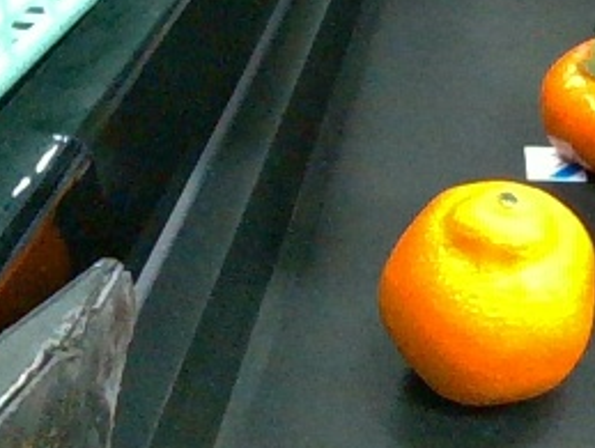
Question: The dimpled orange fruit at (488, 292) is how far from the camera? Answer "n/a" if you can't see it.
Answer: About 0.383 meters.

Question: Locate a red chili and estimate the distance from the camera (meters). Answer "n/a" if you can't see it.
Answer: n/a

